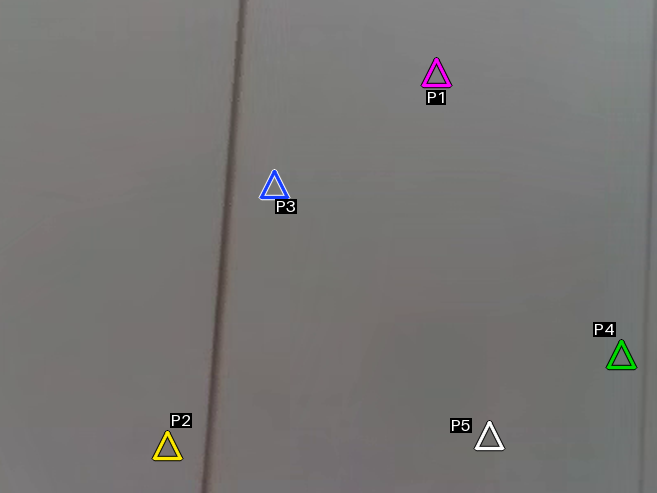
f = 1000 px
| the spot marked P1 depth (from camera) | 587 mm |
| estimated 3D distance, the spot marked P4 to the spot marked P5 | 152 mm |
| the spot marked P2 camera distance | 445 mm |
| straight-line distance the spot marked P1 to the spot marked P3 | 144 mm |
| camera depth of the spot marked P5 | 598 mm |
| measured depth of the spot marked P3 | 497 mm |
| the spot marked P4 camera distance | 700 mm |
